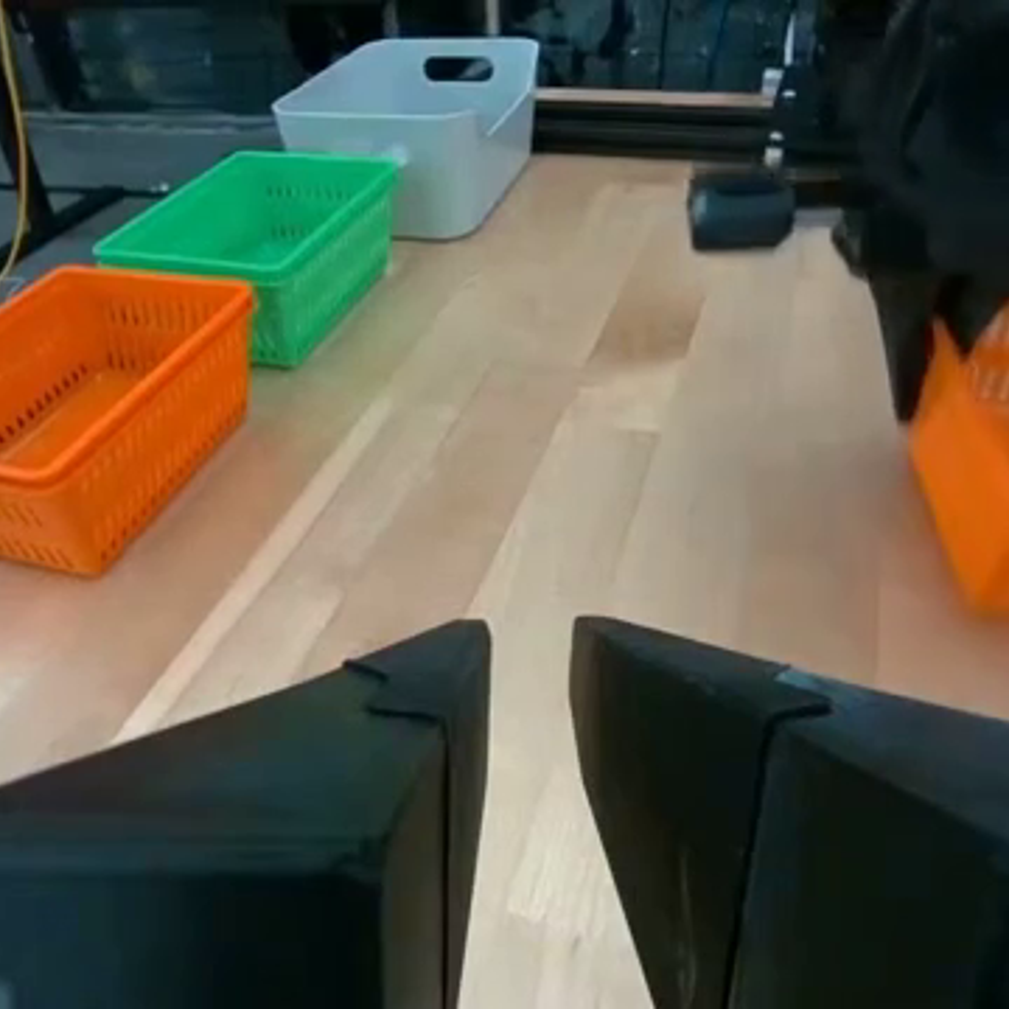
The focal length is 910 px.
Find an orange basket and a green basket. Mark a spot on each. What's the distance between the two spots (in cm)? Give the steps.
Orange basket: at (35, 438), depth ≈ 44.8 cm
Green basket: at (278, 222), depth ≈ 58.7 cm
Gap across the image ≈ 17.8 cm
Depth gap = 58.7 − 44.8 = 13.9 cm
Distance = √(gap across the image² + depth gap²) = √(17.8² + 13.9²) = 22.6 cm
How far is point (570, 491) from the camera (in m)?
0.414
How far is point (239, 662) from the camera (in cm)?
34.5
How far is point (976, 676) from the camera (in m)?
0.316
